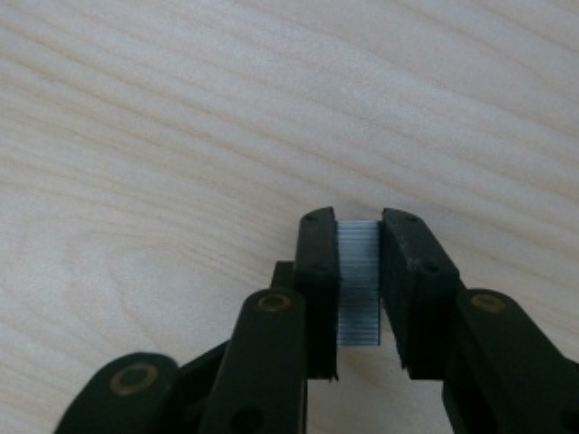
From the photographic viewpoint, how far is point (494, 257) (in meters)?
0.11

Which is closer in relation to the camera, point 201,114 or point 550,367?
point 550,367

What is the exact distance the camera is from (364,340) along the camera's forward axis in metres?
0.10

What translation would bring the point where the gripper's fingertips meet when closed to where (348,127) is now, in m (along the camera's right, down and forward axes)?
(-0.001, -0.032, 0.002)

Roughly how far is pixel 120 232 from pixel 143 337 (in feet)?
0.10

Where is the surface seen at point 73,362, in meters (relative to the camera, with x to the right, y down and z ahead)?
(-0.062, 0.042, 0.119)

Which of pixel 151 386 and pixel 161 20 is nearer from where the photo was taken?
pixel 151 386

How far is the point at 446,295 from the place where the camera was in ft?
0.23

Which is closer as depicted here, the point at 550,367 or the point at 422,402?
the point at 550,367

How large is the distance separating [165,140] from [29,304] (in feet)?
0.20

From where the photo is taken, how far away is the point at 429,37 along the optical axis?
112mm

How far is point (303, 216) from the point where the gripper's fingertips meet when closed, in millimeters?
16

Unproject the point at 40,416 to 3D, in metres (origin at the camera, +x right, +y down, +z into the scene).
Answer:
(-0.071, 0.058, 0.120)

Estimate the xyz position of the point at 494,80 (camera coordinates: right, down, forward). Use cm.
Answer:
(6.1, -4.0, 11.1)

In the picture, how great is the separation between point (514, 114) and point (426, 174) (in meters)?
0.03

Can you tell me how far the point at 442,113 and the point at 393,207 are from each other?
0.102 feet

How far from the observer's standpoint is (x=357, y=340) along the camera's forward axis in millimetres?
101

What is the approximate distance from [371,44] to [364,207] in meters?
0.05

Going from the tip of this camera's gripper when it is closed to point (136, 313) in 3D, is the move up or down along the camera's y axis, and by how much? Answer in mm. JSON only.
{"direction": "down", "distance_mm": 22}

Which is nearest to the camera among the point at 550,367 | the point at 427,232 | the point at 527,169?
the point at 550,367

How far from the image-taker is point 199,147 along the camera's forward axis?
0.12 metres

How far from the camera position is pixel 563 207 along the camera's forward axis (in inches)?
4.34

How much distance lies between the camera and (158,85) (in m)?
0.12

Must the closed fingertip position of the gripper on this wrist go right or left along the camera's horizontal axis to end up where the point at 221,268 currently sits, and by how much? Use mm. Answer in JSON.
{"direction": "left", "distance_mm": 38}

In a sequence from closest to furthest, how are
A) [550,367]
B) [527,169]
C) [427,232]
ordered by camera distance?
1. [550,367]
2. [427,232]
3. [527,169]

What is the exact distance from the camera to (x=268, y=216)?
4.53 inches
